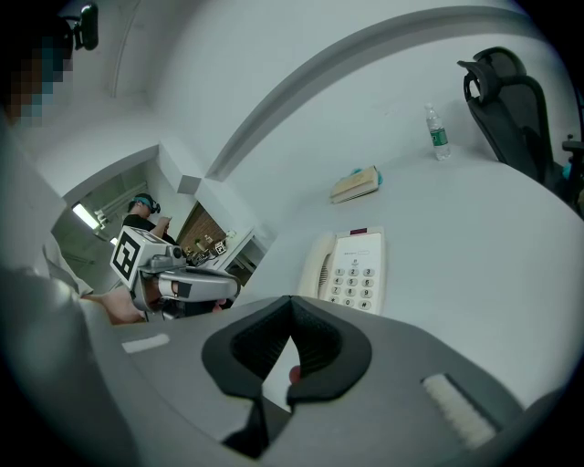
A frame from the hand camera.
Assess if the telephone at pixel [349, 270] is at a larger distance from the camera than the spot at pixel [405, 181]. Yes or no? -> no
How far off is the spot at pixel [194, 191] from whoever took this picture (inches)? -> 54.1 inches, roughly.
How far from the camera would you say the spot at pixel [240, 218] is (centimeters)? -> Close to 143.7 centimeters.
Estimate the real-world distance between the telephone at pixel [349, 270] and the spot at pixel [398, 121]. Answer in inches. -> Roughly 36.9 inches.
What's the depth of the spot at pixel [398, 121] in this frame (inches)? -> The spot at pixel [398, 121] sits about 22.2 inches away.
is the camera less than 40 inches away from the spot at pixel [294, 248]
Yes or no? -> yes
